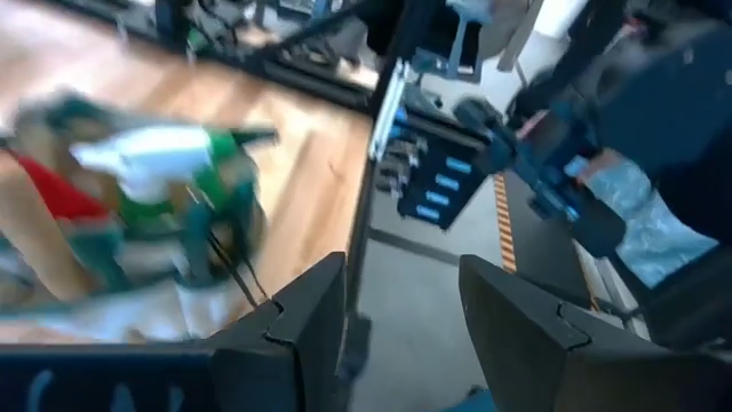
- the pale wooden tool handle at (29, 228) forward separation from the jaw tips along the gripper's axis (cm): 7.0
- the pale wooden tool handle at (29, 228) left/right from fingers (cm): left 17.8
